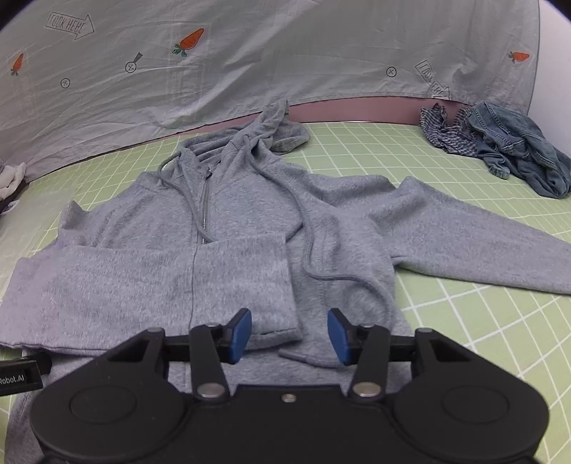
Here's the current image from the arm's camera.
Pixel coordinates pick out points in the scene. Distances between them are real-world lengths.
How long would a straight line from point column 99, row 256 to point column 211, row 297 be? Answer in a sentence. It comes to 12.6 cm.
please estimate depth for point column 261, row 276
Answer in a sentence. That's 19.4 cm.
Is point column 262, row 325 farther from the camera than point column 183, row 227, or is it the other way around? Tell me briefly. Farther: point column 183, row 227
Find the distance between point column 180, row 248 and the camera. Answer in a sentence. It's about 22.4 cm away.
Is point column 383, row 33 further back in the scene than point column 99, row 256? Yes
